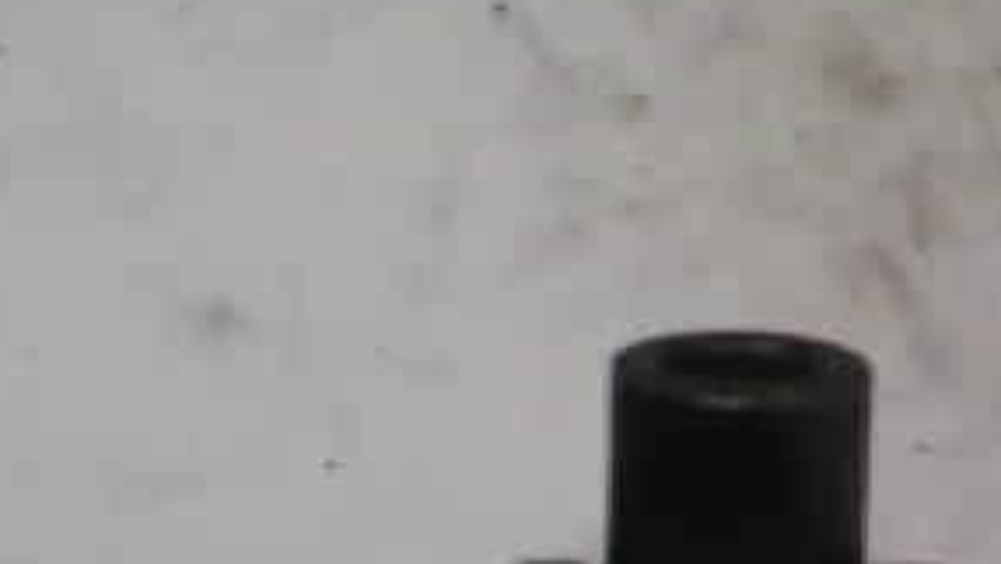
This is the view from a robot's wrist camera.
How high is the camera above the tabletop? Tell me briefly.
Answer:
The camera is at 31.6 cm.
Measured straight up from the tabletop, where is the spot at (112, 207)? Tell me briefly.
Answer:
It's 0.0 cm up.
